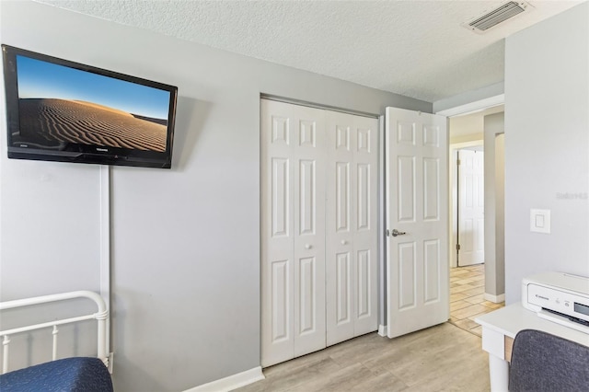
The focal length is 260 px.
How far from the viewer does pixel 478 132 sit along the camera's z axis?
163 inches

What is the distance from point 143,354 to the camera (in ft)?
5.05

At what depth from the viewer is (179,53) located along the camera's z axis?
163cm

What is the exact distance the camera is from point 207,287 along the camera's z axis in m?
1.72

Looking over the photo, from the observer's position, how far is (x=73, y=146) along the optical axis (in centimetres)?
128

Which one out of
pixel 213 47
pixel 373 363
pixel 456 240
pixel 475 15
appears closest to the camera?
pixel 475 15

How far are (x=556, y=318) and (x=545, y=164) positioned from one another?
0.81m

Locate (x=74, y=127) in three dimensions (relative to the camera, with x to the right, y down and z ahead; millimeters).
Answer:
(-1049, -326, 1261)

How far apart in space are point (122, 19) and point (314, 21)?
1045 mm

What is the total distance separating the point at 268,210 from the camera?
78.4 inches

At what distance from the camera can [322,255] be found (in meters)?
2.21

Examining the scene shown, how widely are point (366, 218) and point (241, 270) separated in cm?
123

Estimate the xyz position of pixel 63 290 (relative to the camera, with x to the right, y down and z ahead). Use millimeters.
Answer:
(-1183, 484, 1360)

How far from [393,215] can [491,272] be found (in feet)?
6.31

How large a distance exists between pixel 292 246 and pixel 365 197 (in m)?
0.85

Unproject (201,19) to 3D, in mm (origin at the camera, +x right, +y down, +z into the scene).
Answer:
(-512, -966, 1452)

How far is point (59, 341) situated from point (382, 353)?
2.16m

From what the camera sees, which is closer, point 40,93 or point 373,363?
point 40,93

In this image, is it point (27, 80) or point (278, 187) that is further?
point (278, 187)

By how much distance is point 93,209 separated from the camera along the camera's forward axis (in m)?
1.43

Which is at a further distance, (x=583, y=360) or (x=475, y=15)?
(x=475, y=15)

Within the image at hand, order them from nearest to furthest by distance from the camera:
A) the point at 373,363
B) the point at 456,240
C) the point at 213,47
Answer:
the point at 213,47
the point at 373,363
the point at 456,240

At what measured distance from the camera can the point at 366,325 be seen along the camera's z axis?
2.43m
